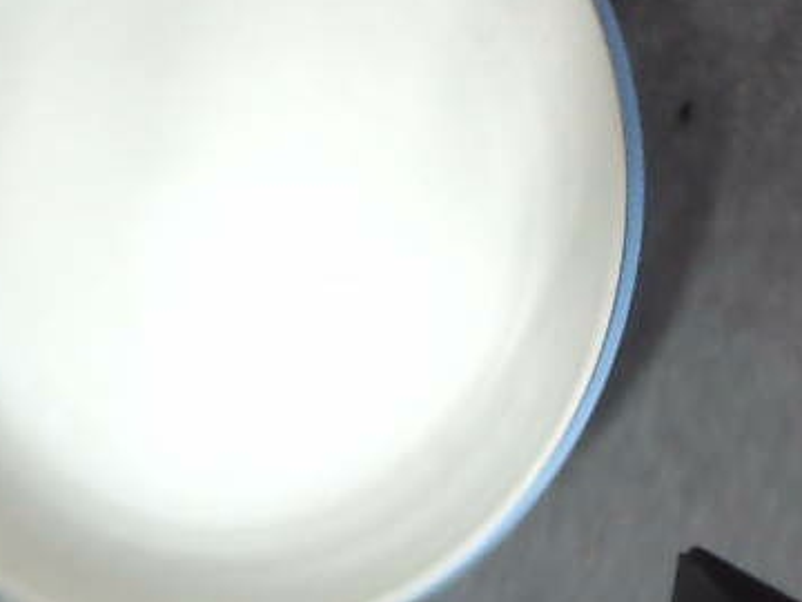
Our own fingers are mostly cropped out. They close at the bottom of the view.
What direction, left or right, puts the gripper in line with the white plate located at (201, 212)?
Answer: Left.
